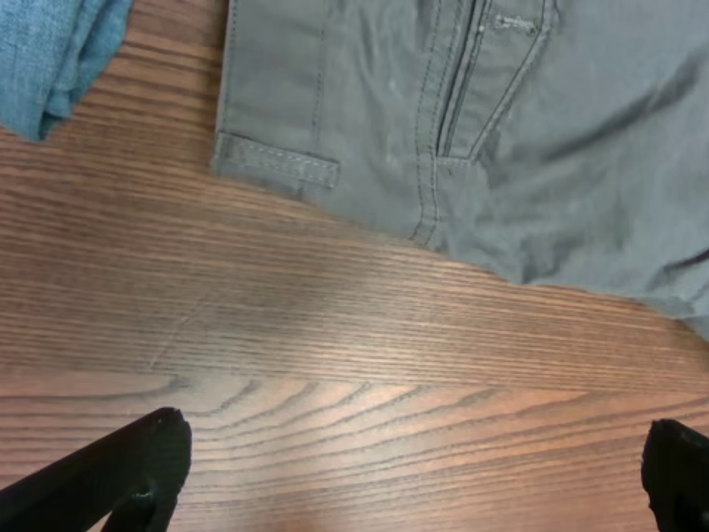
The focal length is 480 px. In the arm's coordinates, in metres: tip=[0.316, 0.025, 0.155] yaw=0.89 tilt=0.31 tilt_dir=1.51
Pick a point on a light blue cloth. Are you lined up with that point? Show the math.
Light blue cloth: pixel (28, 46)
Spot straight below the gripper: (338, 246)
Offset right in the image ≈ -0.101 m
Offset up in the image ≈ 0.085 m
Image right, in the arm's axes = (cos(yaw), sin(yaw)) = (cos(0.89), sin(0.89)) = (0.629, 0.777)
Image up, in the arm's axes = (-sin(yaw), cos(yaw)) = (-0.777, 0.629)
Move = offset right * image right + offset up * image up = -0.101 * (0.629, 0.777) + 0.085 * (-0.777, 0.629) = (-0.130, -0.025) m
Goal = tip + move = (0.316, 0.025) + (-0.130, -0.025) = (0.186, 0.000) m
Distance to move = sqrt((-0.130)^2 + (-0.025)^2) = 0.132 m
Lined up (within 0.02 m)? 0.132 >= 0.02, so no
